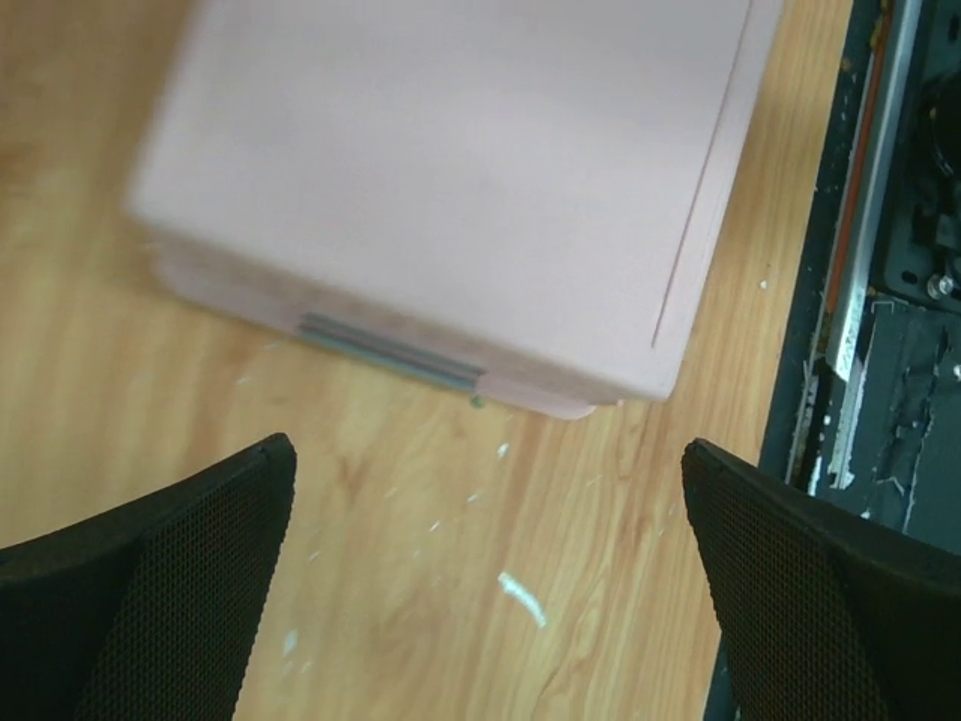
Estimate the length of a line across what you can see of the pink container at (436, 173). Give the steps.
Actual span ≈ 18.9 cm
Edge pixels: (175, 70), (720, 223)
Apparent span = sqrt((720 - 175)^2 + (223 - 70)^2) = 566 px
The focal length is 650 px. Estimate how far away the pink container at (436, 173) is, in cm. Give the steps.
Depth = focal length * actual span / apparent span = 650 * 18.9 / 566 = 21.7 cm
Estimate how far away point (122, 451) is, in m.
0.264
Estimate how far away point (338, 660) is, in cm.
28.5
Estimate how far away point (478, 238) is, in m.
0.216
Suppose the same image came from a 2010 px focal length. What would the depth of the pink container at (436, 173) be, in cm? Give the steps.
Depth = focal length * actual span / apparent span = 2010 * 18.9 / 566 = 67.1 cm
